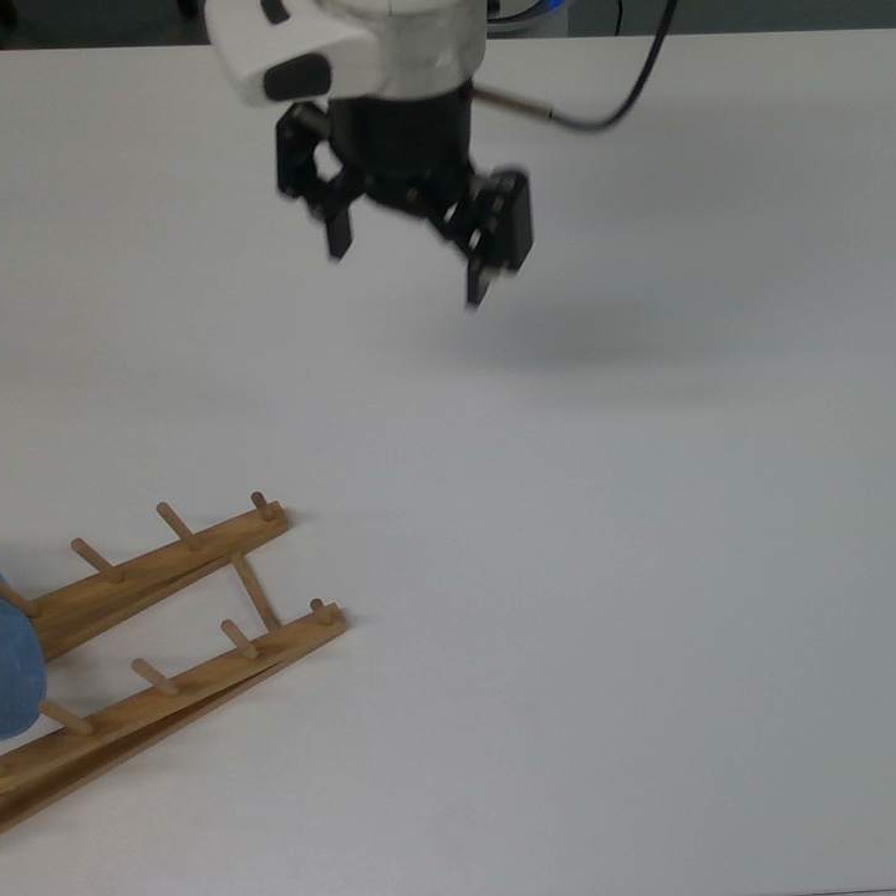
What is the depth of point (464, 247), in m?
0.646
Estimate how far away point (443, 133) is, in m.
0.573
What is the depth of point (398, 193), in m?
0.631
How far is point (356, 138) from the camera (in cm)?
57.2
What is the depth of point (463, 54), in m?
0.536
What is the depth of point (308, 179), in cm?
66.1
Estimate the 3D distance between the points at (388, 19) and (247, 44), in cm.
6.7
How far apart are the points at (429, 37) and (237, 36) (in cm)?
8.8
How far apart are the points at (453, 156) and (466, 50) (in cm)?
7.0
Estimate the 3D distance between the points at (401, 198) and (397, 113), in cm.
8.5
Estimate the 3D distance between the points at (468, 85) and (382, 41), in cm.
7.4
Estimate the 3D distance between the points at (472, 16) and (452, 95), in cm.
4.5
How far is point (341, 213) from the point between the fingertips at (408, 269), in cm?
5.3
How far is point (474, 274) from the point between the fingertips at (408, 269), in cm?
5.7
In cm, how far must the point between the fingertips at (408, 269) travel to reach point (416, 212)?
6.8
